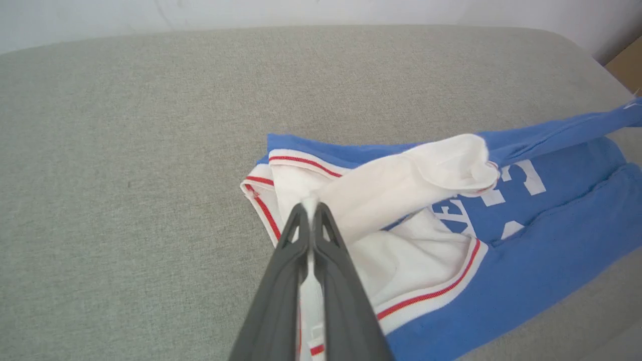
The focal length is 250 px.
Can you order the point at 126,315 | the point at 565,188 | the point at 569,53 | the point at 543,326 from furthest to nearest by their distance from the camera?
the point at 569,53 > the point at 565,188 > the point at 543,326 > the point at 126,315

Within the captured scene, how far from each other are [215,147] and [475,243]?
242mm

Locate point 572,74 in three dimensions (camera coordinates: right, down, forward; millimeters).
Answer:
(410, -158, 373)

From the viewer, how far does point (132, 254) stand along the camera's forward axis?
18.2 centimetres

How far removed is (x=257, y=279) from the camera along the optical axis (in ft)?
0.603

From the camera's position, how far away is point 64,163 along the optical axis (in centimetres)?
21.4

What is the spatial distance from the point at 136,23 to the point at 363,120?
431mm

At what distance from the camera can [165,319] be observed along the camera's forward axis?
168mm

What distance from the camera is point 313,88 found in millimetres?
291

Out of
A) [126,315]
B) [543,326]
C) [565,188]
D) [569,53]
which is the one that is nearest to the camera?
[126,315]

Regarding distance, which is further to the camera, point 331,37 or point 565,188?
point 331,37

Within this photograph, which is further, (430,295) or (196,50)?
(196,50)

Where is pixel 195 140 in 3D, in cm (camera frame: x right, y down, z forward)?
(-11.8, -3.1, 23.7)

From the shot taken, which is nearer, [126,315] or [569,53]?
[126,315]

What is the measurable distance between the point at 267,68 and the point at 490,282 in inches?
12.74

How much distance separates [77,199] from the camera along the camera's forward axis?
0.198 metres

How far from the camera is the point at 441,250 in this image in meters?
0.189

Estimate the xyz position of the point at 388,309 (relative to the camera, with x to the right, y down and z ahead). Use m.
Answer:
(0.050, 0.097, 0.174)

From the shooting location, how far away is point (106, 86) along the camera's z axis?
10.56 inches

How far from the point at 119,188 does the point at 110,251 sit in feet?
0.176

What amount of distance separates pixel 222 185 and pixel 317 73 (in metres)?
0.183

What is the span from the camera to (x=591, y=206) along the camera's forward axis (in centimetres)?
24.9

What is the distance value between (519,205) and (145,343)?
33.8cm
